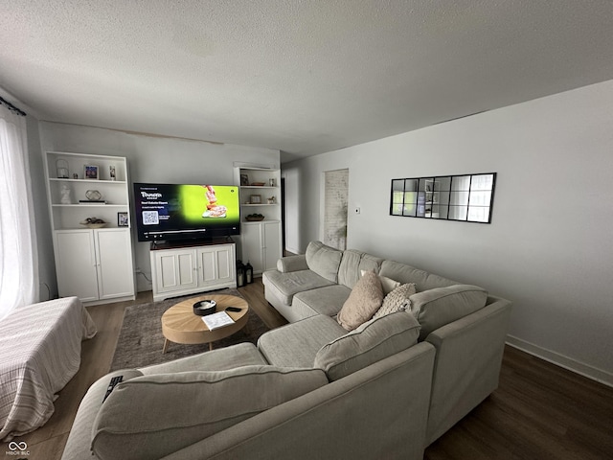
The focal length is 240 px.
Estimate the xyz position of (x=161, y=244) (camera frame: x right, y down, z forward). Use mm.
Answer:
(-2152, 220, 3631)

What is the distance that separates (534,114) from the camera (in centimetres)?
217

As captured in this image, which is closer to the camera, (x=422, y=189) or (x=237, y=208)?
(x=422, y=189)

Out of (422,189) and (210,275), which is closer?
(422,189)

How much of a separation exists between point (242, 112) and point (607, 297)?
355 cm

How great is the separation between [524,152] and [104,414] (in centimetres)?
324

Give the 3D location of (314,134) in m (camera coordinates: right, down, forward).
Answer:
(0.12, -1.35, 3.48)

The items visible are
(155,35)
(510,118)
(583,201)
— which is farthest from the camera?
(510,118)

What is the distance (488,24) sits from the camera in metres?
1.25

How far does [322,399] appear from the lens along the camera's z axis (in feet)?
2.93

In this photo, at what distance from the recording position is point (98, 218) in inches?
135

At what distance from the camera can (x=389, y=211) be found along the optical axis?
362 cm

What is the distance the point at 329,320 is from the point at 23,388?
6.55ft

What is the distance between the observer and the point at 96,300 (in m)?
3.27

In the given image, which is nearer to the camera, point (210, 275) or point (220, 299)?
point (220, 299)

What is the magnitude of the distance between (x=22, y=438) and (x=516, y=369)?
11.7 ft

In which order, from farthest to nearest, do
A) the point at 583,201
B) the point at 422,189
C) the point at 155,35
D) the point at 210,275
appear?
the point at 210,275 > the point at 422,189 > the point at 583,201 > the point at 155,35

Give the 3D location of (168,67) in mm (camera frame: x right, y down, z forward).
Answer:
(-954, -1118, 1687)

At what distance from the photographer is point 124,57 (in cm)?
157

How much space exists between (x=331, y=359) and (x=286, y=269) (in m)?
2.14

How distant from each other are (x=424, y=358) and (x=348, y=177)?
3.97m

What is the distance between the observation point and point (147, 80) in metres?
1.88

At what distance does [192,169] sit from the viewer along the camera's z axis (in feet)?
13.0
